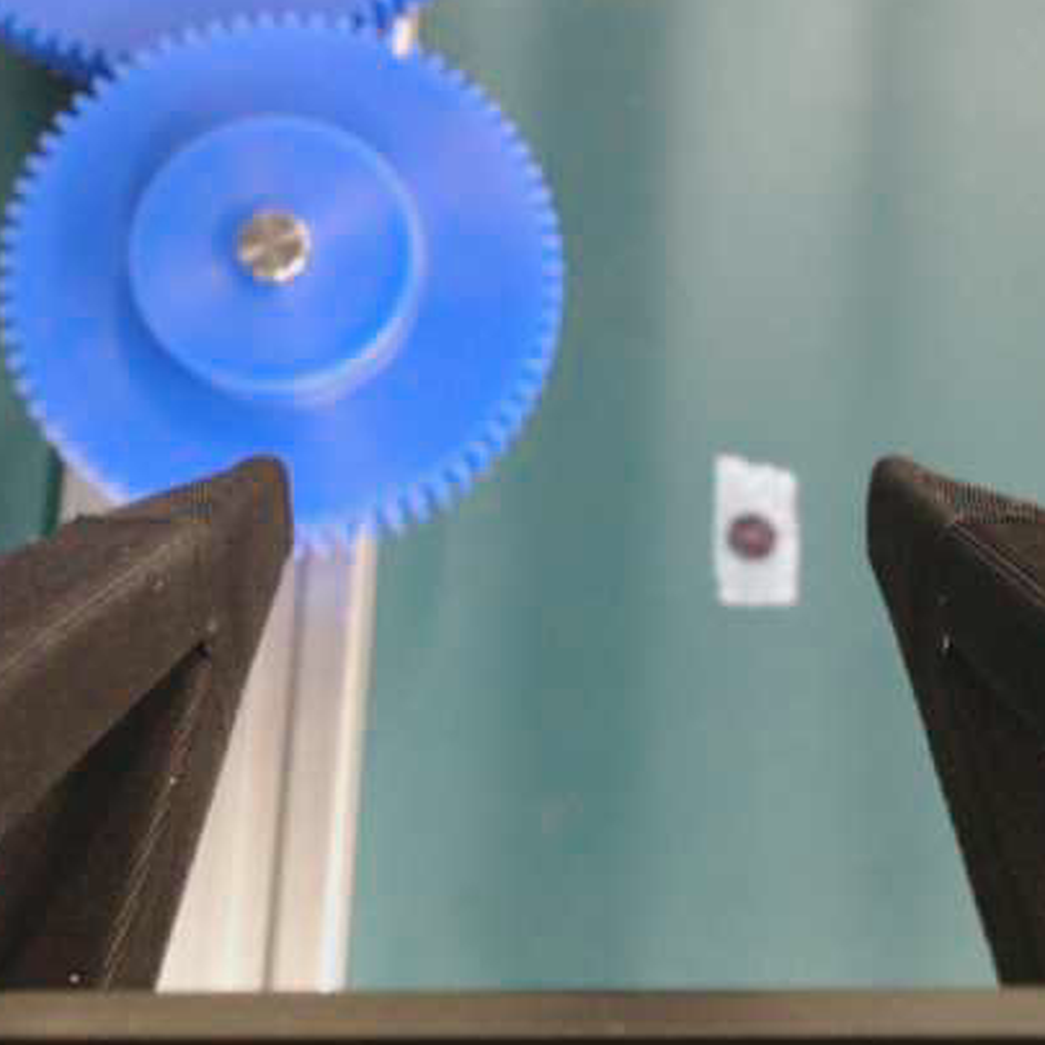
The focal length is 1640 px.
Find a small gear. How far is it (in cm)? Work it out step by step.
Location: (279, 241)
Opposite edges: (13, 204), (555, 345)
Apparent size = √((555 − 13)² + (345 − 204)²) = 560 px
Physical size ≈ 10.4 cm
Depth = focal length × physical size ÷ apparent size = 1640 × 10.4 ÷ 560 = 30.5 cm
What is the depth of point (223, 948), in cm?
32.7
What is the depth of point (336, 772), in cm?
34.0
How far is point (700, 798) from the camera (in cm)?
35.0
